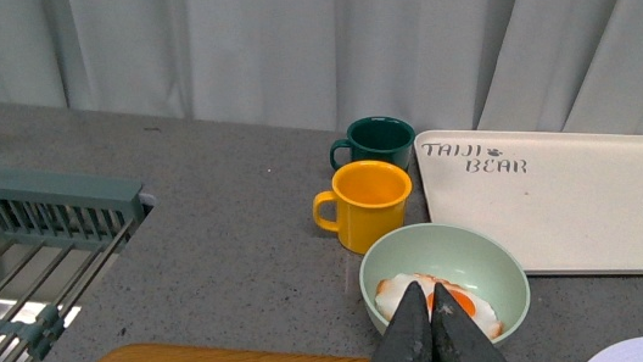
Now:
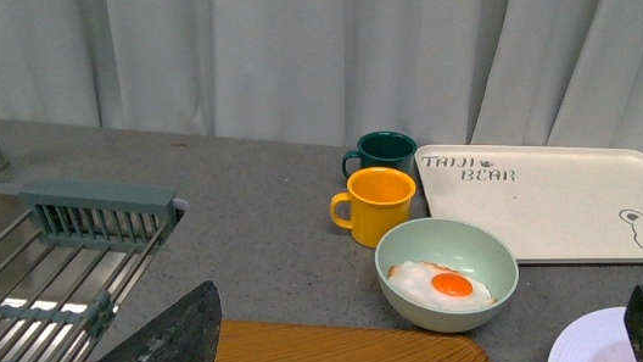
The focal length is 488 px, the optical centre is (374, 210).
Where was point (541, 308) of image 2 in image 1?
[555, 331]
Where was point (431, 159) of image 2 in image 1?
[433, 146]
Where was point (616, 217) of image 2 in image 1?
[642, 217]
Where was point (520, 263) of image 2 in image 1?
[531, 276]
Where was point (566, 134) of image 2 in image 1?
[586, 118]
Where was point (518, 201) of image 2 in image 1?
[529, 198]
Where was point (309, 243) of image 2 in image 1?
[290, 247]
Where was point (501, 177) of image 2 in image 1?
[511, 168]
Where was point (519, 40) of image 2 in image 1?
[535, 12]
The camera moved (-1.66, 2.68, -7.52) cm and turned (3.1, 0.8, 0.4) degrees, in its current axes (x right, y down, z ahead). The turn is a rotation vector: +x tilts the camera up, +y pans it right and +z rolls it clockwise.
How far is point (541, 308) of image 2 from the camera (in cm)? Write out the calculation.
Match in image 1: (555, 331)
Lens distortion: small
Without the rotation = (555, 331) rotated by (-3.1, -0.8, -0.4) degrees = (551, 357)
Disparity in y = 357 - 308 = 49 px
Pixels from centre = 357 - 210 = 147 px
Depth = (focal length * move down - pixels from centre * move ahead) / disparity = (488 * 2.68 - 147 * (-7.52)) / 49 = (1307.84 - (-1105.44)) / 49 = 2413.28 / 49 = 49.3 cm
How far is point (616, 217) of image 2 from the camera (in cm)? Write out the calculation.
Match in image 1: (642, 217)
Lens distortion: small
Without the rotation = (642, 217) rotated by (-3.1, -0.8, -0.4) degrees = (634, 241)
Disparity in y = 241 - 217 = 24 px
Pixels from centre = 241 - 210 = 31 px
Depth = (focal length * move down - pixels from centre * move ahead) / disparity = (488 * 2.68 - 31 * (-7.52)) / 24 = (1307.84 - (-233.12)) / 24 = 1540.96 / 24 = 64.2 cm
